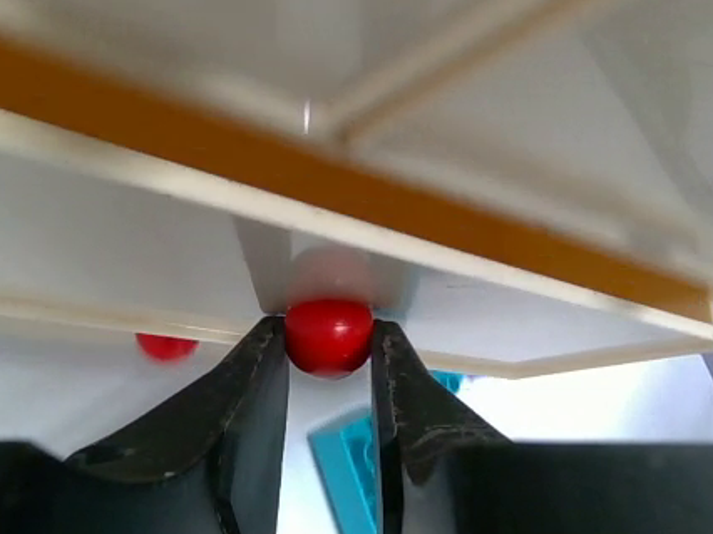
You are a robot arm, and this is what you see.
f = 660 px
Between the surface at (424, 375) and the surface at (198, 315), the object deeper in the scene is the surface at (198, 315).
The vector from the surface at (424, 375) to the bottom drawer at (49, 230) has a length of 6.1 cm.
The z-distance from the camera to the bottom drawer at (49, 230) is 9.5 cm.
